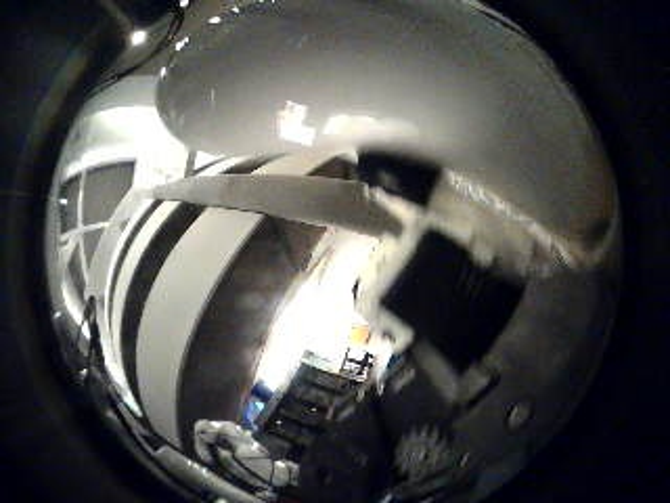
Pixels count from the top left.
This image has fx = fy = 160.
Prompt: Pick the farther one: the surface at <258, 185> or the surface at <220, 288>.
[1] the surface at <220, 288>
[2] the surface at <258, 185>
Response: [2]

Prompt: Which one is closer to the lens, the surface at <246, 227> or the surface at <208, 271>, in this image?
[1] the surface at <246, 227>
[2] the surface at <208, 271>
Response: [2]

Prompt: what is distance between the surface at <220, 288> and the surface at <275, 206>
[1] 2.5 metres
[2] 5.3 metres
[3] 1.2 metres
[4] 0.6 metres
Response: [3]

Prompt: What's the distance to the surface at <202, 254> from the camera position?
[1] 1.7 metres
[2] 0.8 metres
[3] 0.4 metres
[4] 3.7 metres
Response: [1]

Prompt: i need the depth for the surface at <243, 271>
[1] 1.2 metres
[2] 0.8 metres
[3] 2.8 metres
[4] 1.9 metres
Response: [4]

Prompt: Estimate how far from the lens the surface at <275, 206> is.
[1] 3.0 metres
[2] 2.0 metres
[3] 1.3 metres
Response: [2]

